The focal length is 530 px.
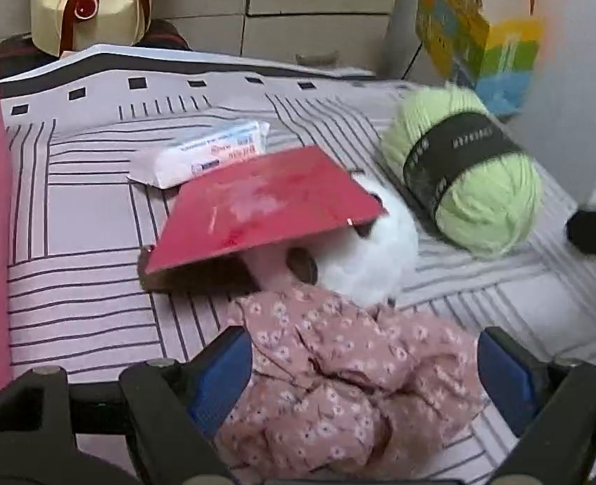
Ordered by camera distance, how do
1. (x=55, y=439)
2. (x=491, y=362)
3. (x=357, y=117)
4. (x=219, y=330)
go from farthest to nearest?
(x=357, y=117) > (x=219, y=330) > (x=491, y=362) > (x=55, y=439)

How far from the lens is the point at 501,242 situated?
311mm

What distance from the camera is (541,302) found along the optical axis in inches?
11.97

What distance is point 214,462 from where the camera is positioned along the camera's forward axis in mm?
68

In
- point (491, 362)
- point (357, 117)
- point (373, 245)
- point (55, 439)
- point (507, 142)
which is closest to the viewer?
point (55, 439)

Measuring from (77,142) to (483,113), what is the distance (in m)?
0.282

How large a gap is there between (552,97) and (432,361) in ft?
2.154

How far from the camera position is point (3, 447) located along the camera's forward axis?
2.57 inches

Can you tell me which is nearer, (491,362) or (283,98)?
(491,362)

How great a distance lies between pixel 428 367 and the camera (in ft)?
0.708

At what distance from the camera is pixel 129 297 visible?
0.263m

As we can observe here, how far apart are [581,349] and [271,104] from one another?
0.986 feet

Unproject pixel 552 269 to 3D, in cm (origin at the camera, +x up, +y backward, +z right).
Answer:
(-2.0, -32.8, 17.2)

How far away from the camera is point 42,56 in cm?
70.4

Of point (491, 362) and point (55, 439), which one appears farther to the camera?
point (491, 362)

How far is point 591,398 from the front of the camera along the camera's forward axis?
81mm

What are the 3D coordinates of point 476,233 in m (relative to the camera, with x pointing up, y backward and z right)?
(0.005, -0.308, 0.108)

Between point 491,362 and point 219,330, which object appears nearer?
point 491,362

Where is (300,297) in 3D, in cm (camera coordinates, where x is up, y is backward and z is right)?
(-2.4, -22.7, 0.1)

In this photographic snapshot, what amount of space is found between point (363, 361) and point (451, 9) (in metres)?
0.695

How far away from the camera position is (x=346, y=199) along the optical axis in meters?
0.215

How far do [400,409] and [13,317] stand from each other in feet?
0.635

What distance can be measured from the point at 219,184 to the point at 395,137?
133mm
